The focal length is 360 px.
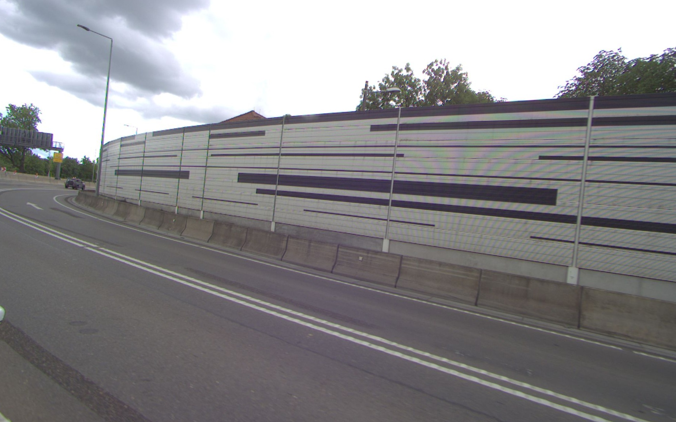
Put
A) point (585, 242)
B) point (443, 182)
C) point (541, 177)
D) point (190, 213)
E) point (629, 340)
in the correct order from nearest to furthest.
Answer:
point (629, 340) → point (585, 242) → point (541, 177) → point (443, 182) → point (190, 213)

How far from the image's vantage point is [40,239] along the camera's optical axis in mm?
9511

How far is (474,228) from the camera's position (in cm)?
996

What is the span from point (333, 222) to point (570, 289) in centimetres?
723

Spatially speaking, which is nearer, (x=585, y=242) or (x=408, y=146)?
(x=585, y=242)

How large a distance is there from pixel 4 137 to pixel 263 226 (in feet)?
256

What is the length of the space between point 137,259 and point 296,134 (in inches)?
284

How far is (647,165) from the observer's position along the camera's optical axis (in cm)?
804

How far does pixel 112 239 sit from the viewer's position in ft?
37.3

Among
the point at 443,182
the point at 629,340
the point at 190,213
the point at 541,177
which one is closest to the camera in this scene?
the point at 629,340

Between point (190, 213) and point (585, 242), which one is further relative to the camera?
point (190, 213)

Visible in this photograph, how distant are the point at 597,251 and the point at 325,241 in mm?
7843

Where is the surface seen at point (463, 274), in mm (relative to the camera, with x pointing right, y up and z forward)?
(3039, -1473, 8671)

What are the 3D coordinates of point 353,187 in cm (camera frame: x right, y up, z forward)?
(51, 75, 1211)

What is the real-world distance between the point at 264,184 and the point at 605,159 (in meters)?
11.2

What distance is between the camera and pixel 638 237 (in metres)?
8.09

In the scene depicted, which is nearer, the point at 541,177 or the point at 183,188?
the point at 541,177

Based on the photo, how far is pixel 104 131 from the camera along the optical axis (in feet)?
87.5

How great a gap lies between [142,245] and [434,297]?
8669 millimetres

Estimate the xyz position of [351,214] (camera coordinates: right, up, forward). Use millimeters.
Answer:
(475, -117, 12113)

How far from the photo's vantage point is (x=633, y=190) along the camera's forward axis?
8141mm

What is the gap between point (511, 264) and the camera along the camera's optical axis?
9.41 m

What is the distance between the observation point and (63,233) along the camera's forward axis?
11.1 m
